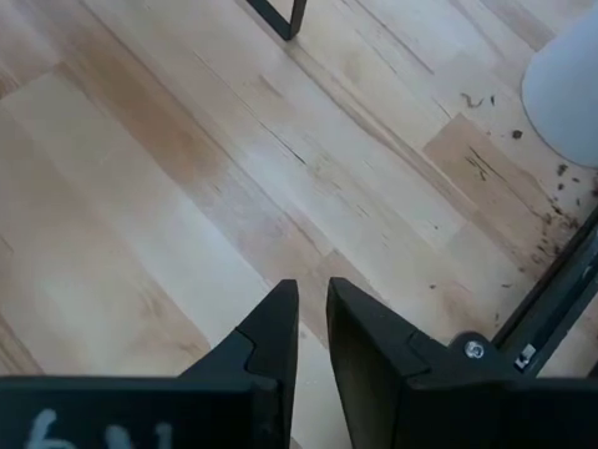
the point at 62,177 observed depth:
226 mm
depth at the point at 10,97:
231 mm
far object the point at 65,54 vs the point at 442,137:
The point at 442,137
straight-line distance the point at 10,97 to the point at 471,195:
296 mm
the point at 508,245 to the point at 545,223 dist:
34 mm
the point at 471,195 observed depth:
280 mm
